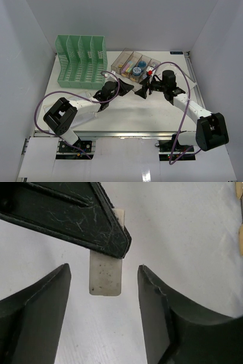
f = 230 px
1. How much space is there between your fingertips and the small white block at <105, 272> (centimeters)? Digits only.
1.0
